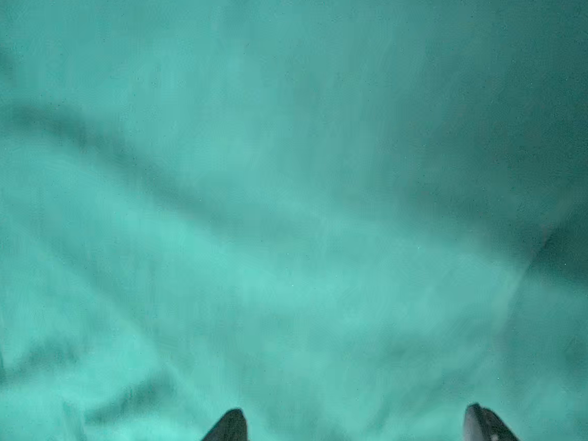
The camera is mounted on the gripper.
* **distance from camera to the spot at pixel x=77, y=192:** 0.21 m
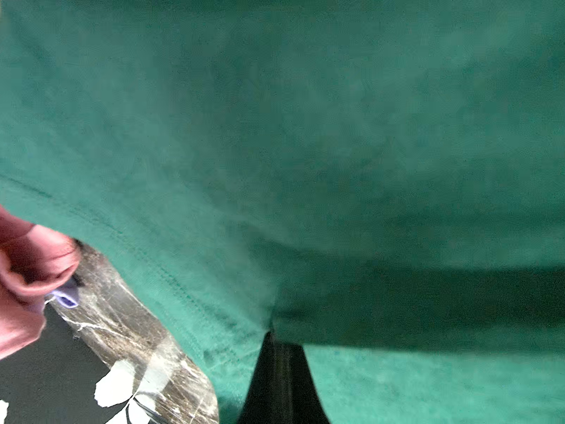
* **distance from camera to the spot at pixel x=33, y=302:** 0.14 m
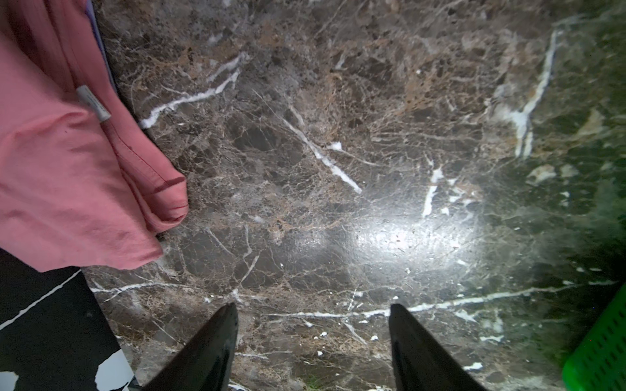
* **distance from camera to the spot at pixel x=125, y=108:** 0.19 m
